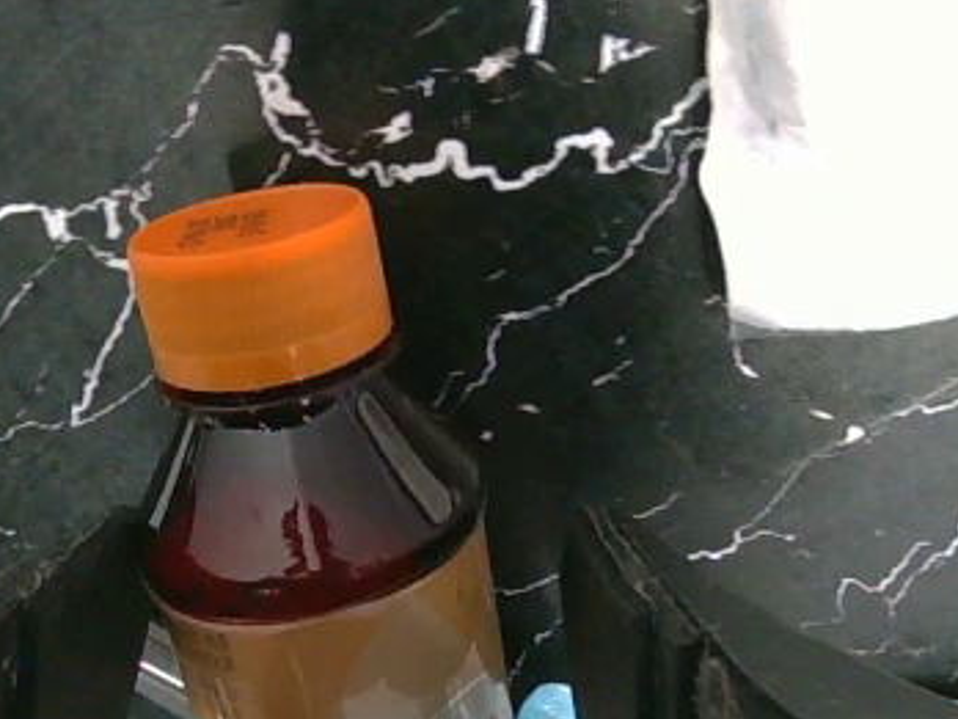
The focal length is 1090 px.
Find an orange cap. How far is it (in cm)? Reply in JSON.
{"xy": [262, 293], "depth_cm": 11.5}
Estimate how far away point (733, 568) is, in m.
0.16
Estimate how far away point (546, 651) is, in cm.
17.2
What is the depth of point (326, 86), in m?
0.14
